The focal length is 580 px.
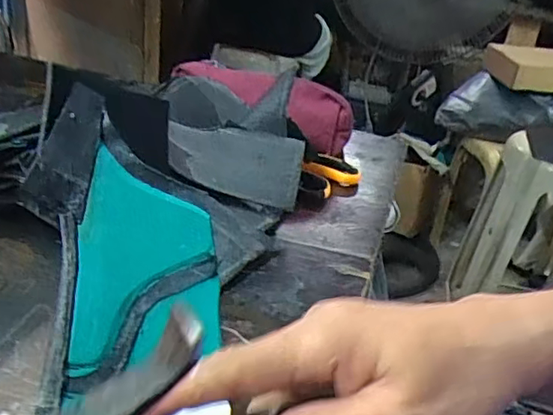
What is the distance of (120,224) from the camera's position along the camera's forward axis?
301 mm

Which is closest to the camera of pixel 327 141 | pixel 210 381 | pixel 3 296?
pixel 210 381

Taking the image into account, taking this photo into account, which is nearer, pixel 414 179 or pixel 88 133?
pixel 88 133

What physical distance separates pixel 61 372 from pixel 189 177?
250mm

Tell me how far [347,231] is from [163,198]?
0.864ft

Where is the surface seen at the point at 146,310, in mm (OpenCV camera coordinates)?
(-67, 53, 295)

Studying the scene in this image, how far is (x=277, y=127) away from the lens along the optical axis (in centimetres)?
56.8

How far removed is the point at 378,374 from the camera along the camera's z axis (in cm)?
21.0

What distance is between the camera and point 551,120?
1460mm

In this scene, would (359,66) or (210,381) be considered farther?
(359,66)

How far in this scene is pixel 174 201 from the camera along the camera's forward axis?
307 mm

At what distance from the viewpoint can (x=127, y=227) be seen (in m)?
0.301

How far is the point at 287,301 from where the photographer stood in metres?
0.435

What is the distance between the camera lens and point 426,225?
1.816 m

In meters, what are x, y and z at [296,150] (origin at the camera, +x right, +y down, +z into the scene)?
(0.019, -0.055, 0.554)

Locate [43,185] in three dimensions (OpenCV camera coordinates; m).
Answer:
(-0.120, -0.011, 0.296)

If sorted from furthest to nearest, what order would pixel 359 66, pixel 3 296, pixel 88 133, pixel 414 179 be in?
pixel 359 66, pixel 414 179, pixel 3 296, pixel 88 133

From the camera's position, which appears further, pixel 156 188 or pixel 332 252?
pixel 332 252

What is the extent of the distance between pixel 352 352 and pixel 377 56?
1509 millimetres

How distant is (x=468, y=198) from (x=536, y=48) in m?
0.507

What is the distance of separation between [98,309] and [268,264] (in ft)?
0.651

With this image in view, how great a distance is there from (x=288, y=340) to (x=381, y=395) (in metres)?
0.039

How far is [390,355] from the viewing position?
0.209 meters
